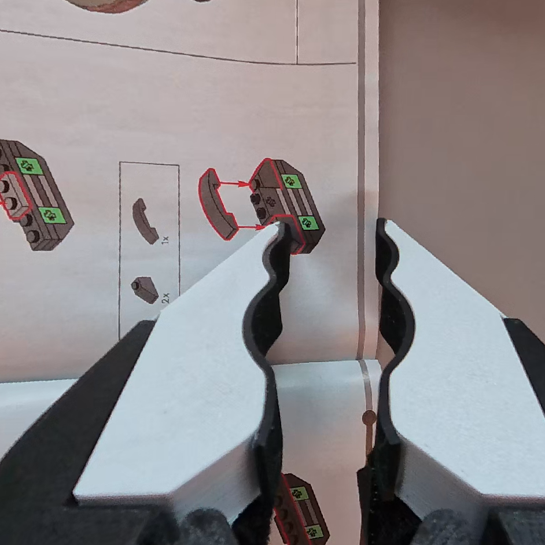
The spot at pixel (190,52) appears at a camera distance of 6 inches.
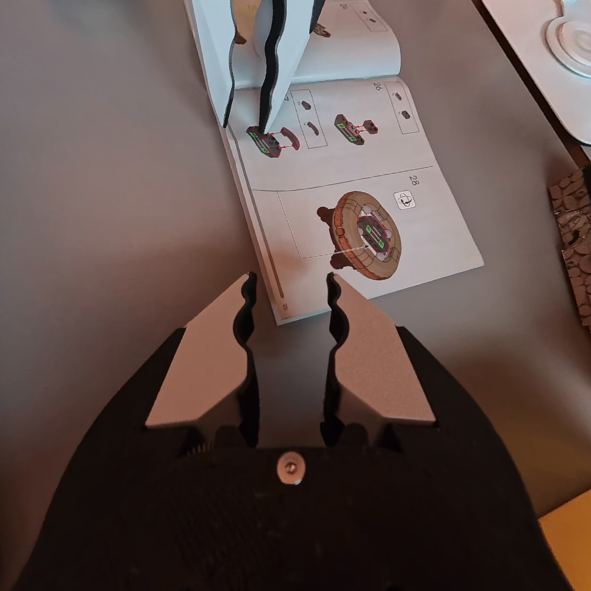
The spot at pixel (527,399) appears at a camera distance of 7 inches.
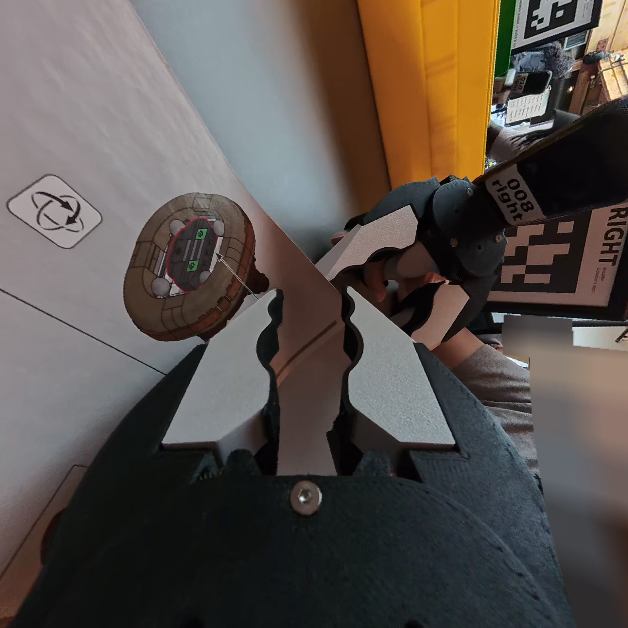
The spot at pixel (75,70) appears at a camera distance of 3 inches.
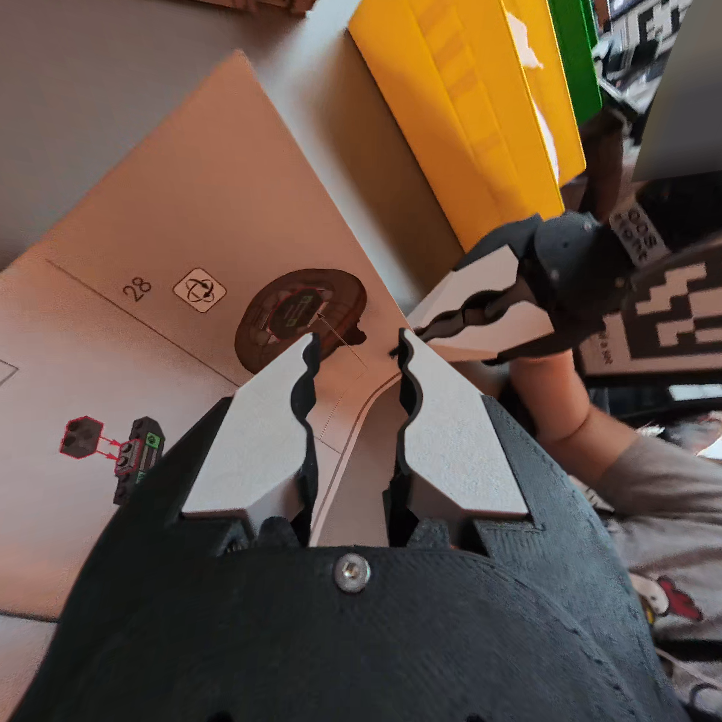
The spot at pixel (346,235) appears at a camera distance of 6 inches.
